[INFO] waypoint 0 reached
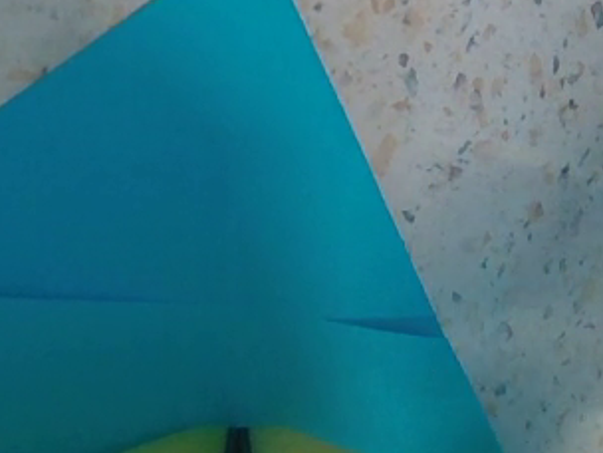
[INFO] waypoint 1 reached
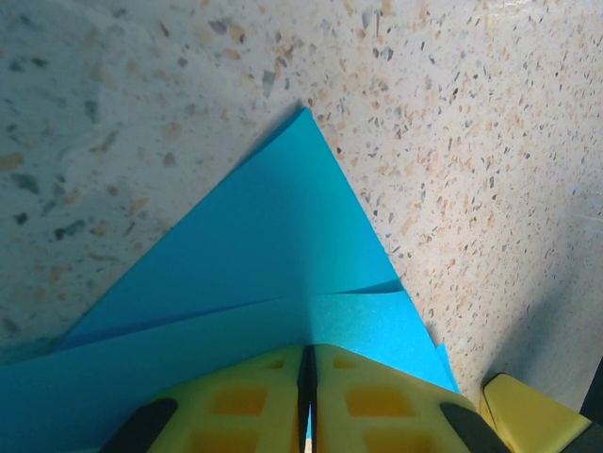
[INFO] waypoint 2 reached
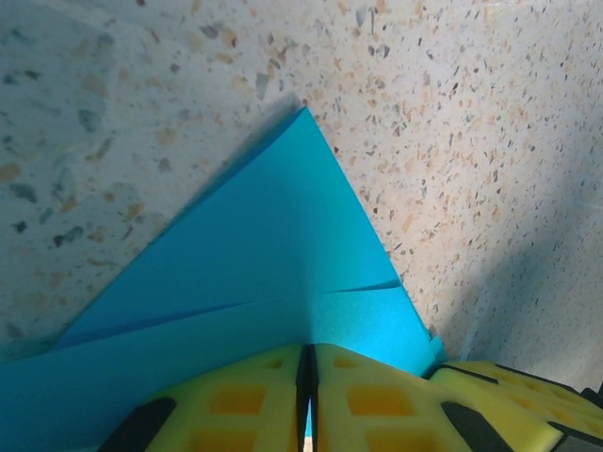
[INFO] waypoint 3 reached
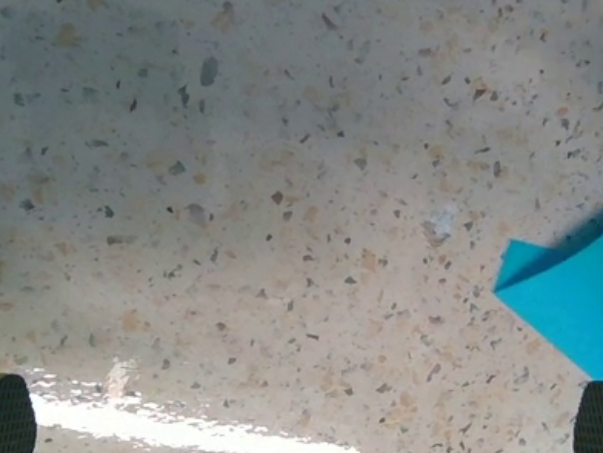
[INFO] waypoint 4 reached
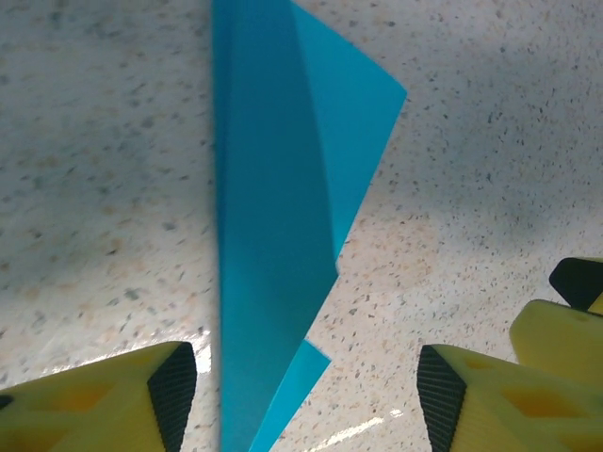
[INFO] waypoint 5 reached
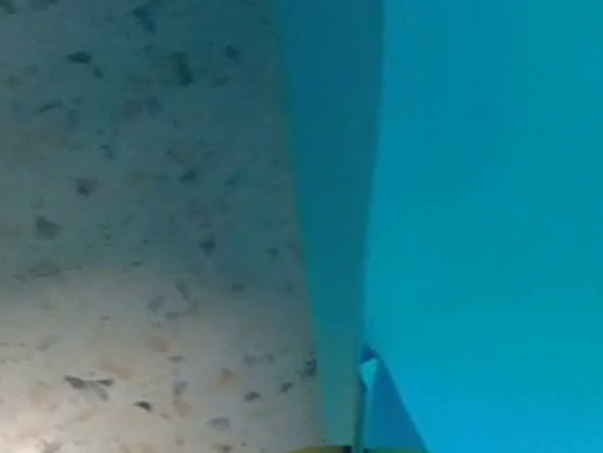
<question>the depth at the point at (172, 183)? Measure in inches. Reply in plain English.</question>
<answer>Estimated at 5.0 inches.</answer>
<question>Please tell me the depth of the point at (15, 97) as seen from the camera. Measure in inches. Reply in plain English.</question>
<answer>I'd estimate 4.4 inches.</answer>
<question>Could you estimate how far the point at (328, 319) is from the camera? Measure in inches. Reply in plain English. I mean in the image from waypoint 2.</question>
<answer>Maybe 3.6 inches.</answer>
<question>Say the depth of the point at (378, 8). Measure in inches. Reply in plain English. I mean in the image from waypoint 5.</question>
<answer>Roughly 5.5 inches from the viewpoint.</answer>
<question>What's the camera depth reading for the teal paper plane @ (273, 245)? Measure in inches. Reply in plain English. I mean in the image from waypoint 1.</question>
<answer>It's 3.0 inches away.</answer>
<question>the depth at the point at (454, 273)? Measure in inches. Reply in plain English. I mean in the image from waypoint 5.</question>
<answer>Around 6.3 inches.</answer>
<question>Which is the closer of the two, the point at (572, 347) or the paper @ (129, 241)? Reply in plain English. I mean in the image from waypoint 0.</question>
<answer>The paper @ (129, 241), it seems.</answer>
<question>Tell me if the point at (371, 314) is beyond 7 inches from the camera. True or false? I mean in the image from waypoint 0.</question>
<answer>false</answer>
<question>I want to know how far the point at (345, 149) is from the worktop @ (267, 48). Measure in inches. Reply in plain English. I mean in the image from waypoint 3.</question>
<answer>Roughly 1.1 inches in a straight line.</answer>
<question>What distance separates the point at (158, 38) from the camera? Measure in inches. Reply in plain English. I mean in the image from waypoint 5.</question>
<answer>4.8 inches from the camera.</answer>
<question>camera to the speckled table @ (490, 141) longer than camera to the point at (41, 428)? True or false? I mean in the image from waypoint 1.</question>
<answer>true</answer>
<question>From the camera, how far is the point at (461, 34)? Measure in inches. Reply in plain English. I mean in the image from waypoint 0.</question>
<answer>I'd say 4.1 inches.</answer>
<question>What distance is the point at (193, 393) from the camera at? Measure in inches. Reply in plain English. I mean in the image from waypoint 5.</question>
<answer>It's roughly 5.3 inches from the lens.</answer>
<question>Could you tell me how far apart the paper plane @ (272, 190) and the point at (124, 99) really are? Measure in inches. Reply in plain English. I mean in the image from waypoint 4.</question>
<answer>Somewhere around 2.3 inches.</answer>
